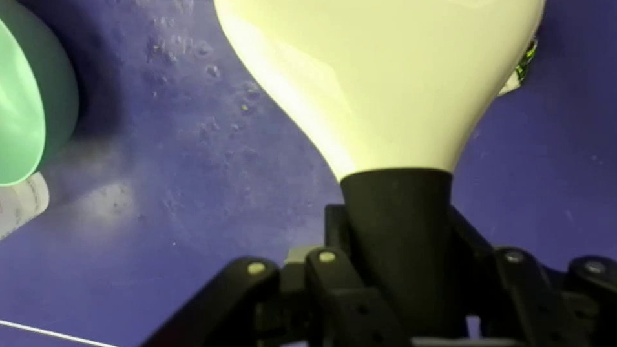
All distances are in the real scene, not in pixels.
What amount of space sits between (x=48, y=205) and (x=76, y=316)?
0.474 feet

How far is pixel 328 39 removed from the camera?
141 millimetres

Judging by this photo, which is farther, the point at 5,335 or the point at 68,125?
the point at 5,335

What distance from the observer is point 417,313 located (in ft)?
0.429

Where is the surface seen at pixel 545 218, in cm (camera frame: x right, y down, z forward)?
(16.6, 3.1, 33.4)

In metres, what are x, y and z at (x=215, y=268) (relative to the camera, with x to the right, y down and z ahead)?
(-0.089, 0.091, 0.453)

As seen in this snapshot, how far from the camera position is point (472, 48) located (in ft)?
0.454

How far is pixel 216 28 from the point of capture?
0.363m

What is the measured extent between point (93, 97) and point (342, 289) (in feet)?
1.288

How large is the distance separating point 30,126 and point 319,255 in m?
0.431

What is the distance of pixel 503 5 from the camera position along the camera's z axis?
0.137m

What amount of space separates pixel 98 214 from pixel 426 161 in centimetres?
42.4

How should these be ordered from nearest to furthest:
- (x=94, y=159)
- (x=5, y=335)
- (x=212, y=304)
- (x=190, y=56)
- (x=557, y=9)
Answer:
(x=212, y=304), (x=557, y=9), (x=190, y=56), (x=94, y=159), (x=5, y=335)

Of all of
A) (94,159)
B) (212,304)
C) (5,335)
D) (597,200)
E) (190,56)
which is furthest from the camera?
(5,335)

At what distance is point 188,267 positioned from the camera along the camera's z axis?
1.523 ft

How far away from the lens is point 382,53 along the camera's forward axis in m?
0.140

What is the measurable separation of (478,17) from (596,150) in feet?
0.723

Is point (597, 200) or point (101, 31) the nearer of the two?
point (597, 200)

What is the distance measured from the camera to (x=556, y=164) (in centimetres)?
31.9

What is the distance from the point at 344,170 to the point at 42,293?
0.549 meters

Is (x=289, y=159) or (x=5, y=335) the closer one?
(x=289, y=159)

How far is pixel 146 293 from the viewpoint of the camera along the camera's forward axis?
0.499 meters

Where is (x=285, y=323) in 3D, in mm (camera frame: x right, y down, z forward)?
(-6, 38, 118)
